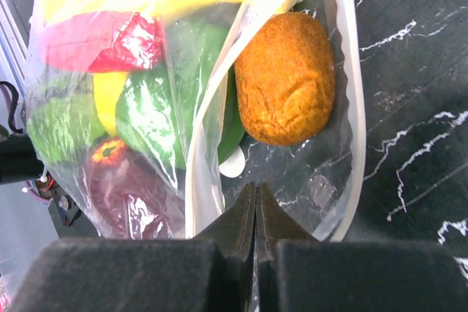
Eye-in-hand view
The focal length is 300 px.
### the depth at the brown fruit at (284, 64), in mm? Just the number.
141

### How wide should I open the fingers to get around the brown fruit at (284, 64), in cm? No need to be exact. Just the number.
5

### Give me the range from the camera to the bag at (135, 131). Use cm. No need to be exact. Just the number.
17

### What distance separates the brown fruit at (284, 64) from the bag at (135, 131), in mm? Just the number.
90

